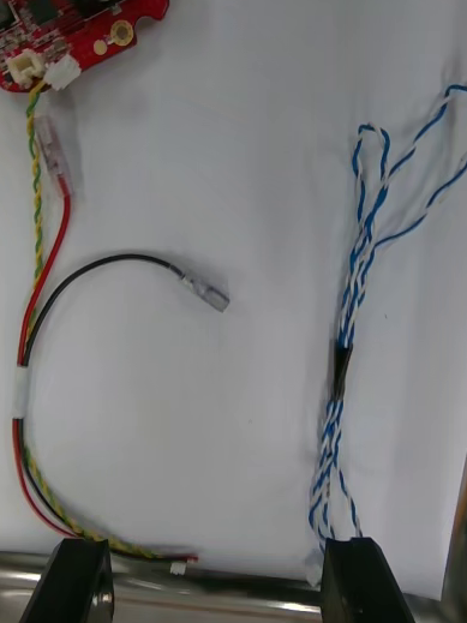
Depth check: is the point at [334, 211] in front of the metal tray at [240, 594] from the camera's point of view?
Yes.
